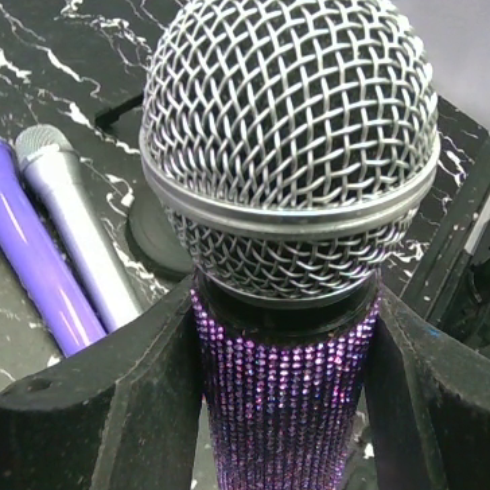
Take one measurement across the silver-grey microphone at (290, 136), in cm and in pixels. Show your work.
True size ≈ 5.0 cm
Opposite edges: (140, 136), (438, 136)
Size in the image = 438 − 140 = 298 px
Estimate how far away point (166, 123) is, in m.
0.081
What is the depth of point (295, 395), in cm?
11.0
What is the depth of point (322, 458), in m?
0.131
